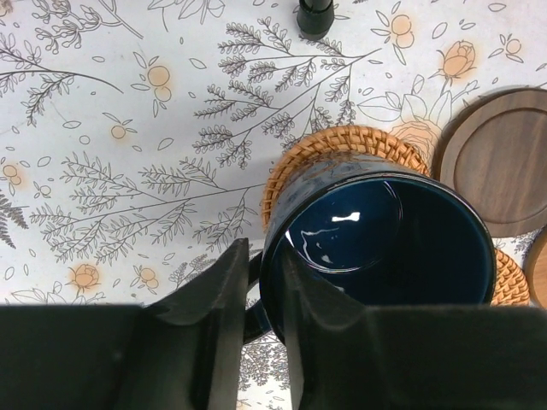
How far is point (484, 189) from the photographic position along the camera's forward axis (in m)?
0.202

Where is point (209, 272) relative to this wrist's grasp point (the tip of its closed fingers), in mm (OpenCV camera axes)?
(-16, 2, -46)

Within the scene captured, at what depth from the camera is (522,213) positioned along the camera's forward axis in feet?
0.676

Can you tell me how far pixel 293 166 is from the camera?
203 millimetres

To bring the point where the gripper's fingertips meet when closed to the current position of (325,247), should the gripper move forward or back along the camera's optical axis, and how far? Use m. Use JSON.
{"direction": "forward", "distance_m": 0.057}

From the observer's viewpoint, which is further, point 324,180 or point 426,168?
point 426,168

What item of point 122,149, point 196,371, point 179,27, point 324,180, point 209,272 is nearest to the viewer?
point 196,371

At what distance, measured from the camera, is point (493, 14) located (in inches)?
7.05

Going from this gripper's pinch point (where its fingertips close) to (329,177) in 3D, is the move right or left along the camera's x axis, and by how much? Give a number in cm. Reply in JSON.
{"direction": "right", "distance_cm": 2.5}

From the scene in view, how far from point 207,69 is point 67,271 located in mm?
169

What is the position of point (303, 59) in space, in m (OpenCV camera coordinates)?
(0.021, -0.084, 0.189)

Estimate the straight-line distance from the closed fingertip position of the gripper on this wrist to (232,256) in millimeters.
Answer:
31

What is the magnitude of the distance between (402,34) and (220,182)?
134mm

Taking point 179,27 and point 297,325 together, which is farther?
point 179,27

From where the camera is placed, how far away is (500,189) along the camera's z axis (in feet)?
0.663

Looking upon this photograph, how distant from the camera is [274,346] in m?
0.249

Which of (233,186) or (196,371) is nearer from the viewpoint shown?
(196,371)

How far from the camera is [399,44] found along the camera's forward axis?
185 millimetres

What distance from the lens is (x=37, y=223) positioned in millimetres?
224

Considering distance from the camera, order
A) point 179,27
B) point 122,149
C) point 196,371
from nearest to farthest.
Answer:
point 196,371, point 179,27, point 122,149

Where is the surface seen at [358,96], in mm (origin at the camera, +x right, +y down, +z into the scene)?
(53, -65, 194)

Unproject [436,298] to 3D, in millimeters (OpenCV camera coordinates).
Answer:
(78, 42, 153)

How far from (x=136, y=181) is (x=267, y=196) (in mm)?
84

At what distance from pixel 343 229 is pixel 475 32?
0.430 feet

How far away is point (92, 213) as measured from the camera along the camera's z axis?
0.221 m

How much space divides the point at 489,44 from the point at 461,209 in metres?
0.124
